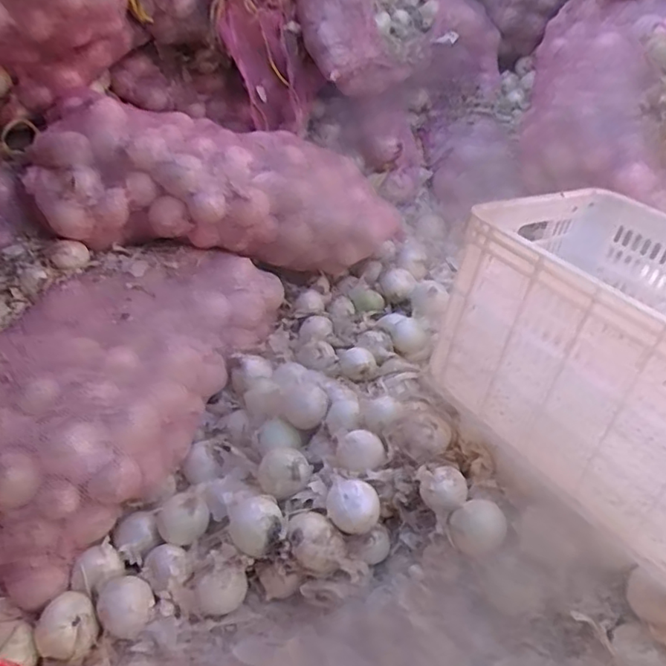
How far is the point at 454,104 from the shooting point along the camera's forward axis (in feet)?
5.59

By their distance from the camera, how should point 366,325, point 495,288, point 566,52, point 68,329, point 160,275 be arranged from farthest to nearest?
point 566,52 > point 366,325 > point 160,275 > point 68,329 > point 495,288

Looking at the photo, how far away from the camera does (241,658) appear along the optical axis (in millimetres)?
852

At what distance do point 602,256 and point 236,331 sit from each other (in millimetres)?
686

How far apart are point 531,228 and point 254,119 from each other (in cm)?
94.1

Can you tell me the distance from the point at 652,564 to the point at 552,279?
36.6cm

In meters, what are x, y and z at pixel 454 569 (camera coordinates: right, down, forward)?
(0.173, 0.338, 0.846)

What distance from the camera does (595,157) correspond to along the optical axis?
1.30 m

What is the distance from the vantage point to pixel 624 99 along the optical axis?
125.1cm

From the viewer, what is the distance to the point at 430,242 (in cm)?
151.9

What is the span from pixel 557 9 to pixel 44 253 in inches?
59.20

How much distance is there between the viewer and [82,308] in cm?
105.7

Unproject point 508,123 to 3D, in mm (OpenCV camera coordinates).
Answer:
(500, -596, 1686)

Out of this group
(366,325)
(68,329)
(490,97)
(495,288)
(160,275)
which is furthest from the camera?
(490,97)

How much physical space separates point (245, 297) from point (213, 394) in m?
0.21

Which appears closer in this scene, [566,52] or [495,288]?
[495,288]

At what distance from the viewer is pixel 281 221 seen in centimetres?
124.0

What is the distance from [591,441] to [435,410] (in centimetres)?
30.5

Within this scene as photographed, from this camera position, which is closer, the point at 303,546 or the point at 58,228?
the point at 303,546

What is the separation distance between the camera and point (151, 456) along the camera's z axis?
3.065ft

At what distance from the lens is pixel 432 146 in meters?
1.66

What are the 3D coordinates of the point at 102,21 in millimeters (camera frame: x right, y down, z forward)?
(-431, -584, 1109)

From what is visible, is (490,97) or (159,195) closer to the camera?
(159,195)
